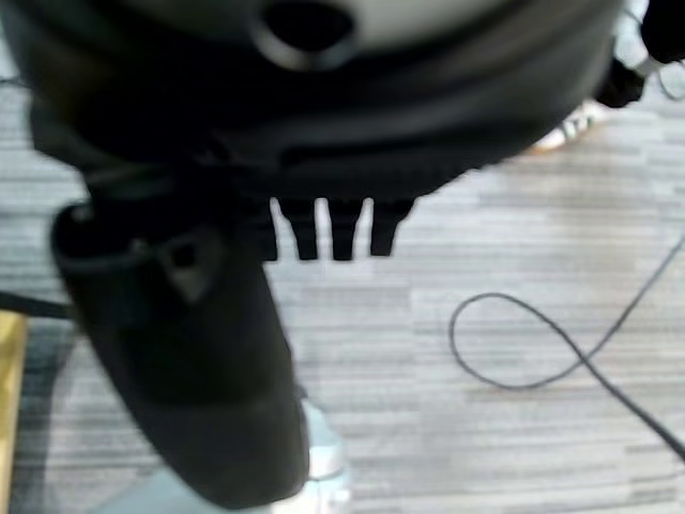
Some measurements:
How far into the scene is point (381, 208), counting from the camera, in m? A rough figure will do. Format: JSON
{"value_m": 0.11}
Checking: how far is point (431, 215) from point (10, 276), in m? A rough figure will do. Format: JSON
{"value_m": 0.75}
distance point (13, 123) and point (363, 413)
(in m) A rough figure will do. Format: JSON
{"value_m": 0.84}
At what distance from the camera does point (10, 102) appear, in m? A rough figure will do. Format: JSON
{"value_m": 0.61}
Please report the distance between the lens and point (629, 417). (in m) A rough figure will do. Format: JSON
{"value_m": 0.54}
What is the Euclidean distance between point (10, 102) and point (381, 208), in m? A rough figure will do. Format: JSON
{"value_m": 0.88}
